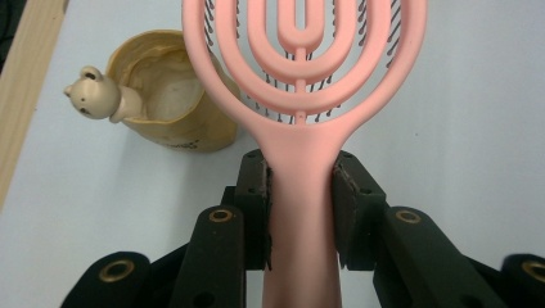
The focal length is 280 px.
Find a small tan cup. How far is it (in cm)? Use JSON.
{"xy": [183, 123], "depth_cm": 17.2}
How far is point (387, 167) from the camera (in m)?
0.211
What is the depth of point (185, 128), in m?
0.179
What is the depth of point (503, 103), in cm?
20.5
